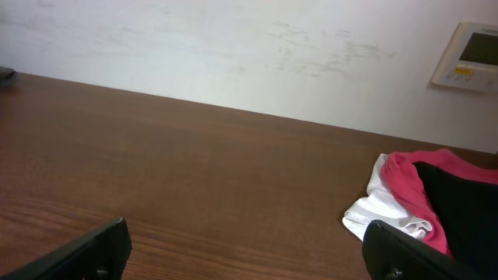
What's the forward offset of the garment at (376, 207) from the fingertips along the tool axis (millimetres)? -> 218mm
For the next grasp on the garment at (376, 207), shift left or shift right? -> right
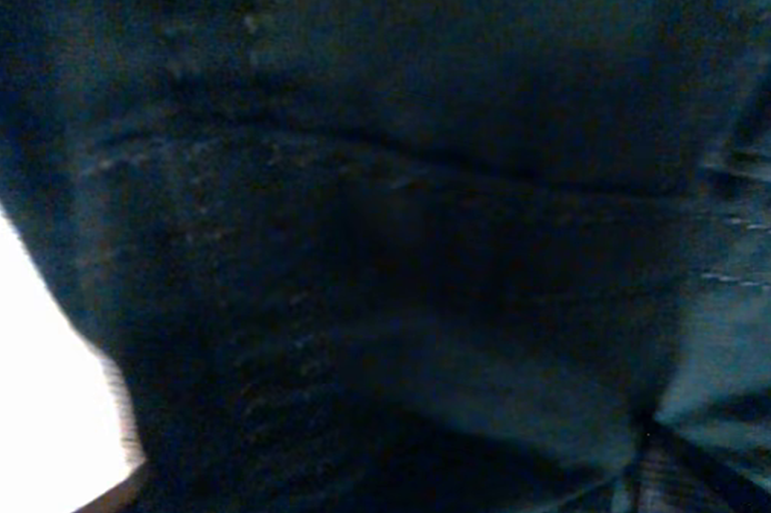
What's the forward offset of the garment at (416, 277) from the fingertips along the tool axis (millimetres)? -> 10mm
